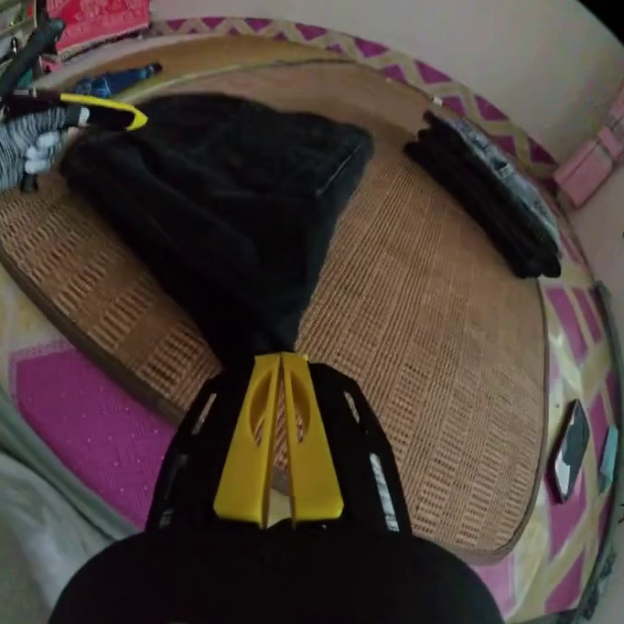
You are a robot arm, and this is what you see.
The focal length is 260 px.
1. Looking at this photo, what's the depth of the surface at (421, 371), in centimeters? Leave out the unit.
30.4
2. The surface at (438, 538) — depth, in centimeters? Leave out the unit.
20.6
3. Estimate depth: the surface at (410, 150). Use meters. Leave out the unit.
0.589
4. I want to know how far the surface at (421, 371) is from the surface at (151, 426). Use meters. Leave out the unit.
0.309
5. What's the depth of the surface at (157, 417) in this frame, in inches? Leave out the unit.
8.1
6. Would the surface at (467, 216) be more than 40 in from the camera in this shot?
no
